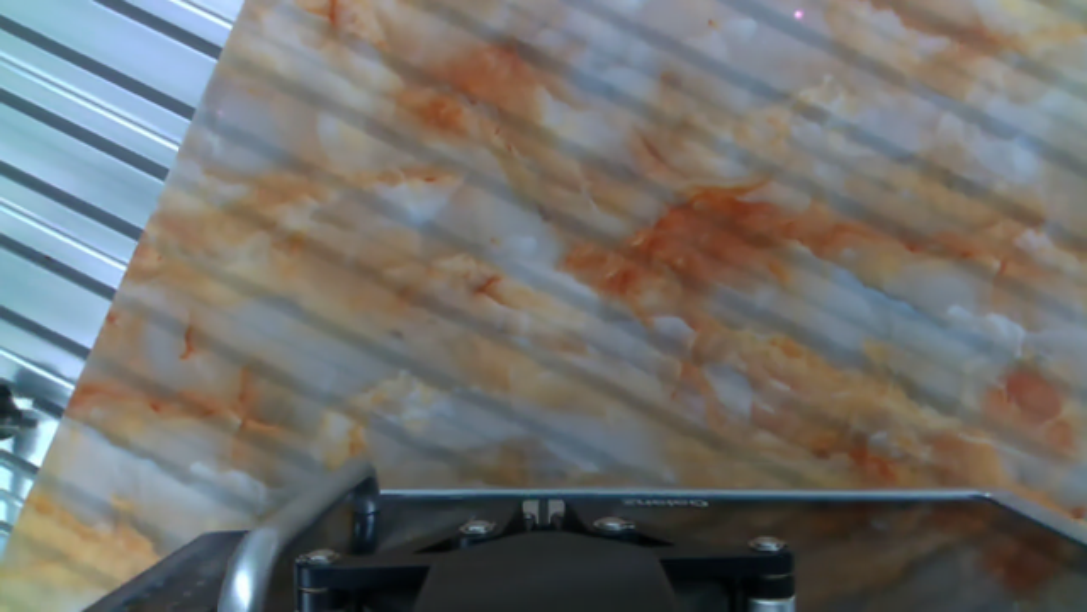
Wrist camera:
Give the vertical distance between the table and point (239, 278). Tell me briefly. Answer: Its height is 0 millimeters.
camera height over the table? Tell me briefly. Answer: The camera is at 466 millimeters.
